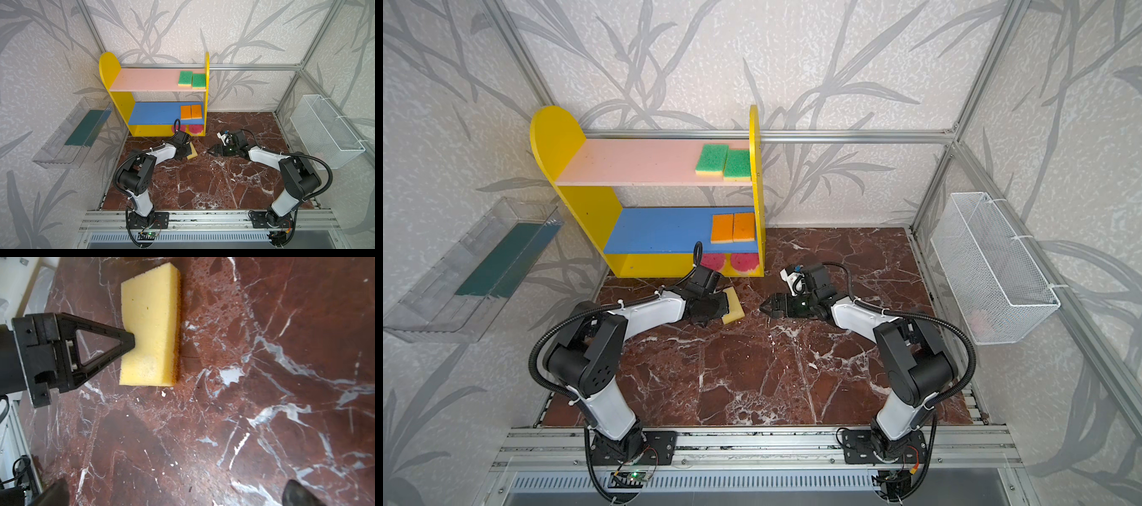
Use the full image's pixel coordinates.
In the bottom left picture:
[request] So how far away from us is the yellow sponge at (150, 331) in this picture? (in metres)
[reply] 0.219 meters
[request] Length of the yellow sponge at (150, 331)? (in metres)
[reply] 0.115 meters
